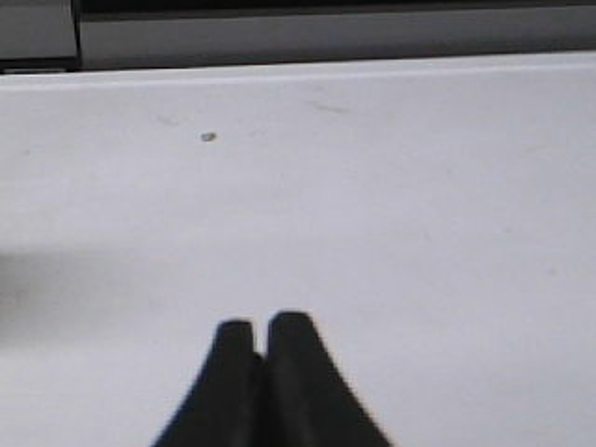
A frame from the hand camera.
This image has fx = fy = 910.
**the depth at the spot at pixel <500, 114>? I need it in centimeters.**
About 52.8 cm from the camera.

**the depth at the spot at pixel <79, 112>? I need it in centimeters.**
About 53.2 cm from the camera.

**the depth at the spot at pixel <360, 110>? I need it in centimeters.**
About 53.3 cm from the camera.

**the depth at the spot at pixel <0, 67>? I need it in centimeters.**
About 58.2 cm from the camera.

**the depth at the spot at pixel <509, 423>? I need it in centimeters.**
About 33.8 cm from the camera.

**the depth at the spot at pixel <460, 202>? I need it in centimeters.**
About 45.5 cm from the camera.

